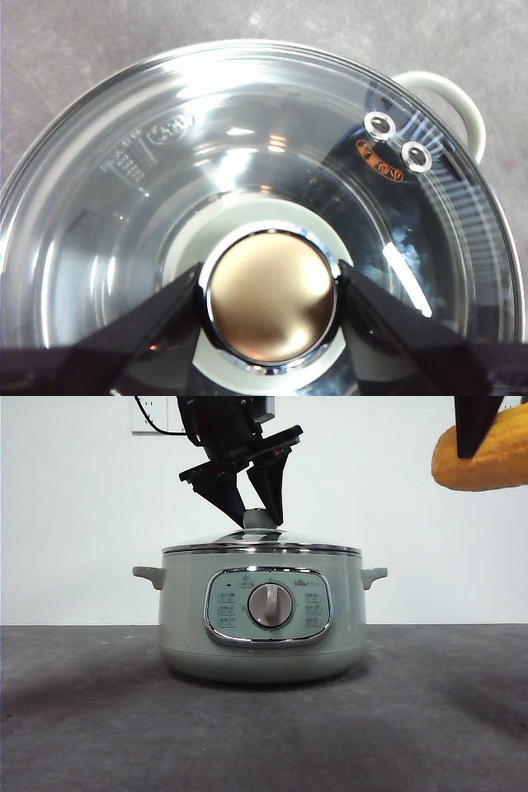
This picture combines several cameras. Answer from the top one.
Please tell me the depth of the knob at (272,297) as seen from the camera. Answer in mm. Answer in JSON.
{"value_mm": 120}

What's the depth of the spot at (102,349) in this frame? Answer in mm. Answer in JSON.
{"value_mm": 79}

Please verify whether the lens is less than 200 mm from the spot at (363,295). Answer in JSON.
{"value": true}

From the spot at (469,225), how far is the knob at (272,297)? Answer in mm. Answer in JSON.
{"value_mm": 123}

In the actual world, the spot at (363,295) is how far from the spot at (196,143)? Answer in mm. Answer in JSON.
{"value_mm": 112}

